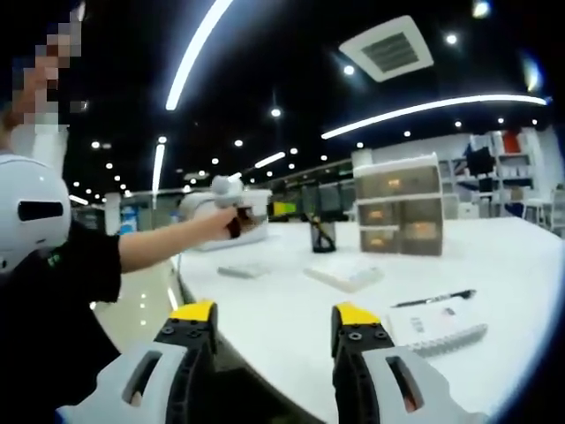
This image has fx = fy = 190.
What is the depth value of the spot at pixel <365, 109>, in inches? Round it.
121 in
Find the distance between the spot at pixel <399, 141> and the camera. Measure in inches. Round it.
168 in
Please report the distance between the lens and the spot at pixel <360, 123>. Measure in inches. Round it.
130 in
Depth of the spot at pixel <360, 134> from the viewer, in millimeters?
4316 mm
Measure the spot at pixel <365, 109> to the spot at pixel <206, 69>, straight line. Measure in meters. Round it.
3.08 m
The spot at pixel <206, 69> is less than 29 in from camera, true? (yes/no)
no
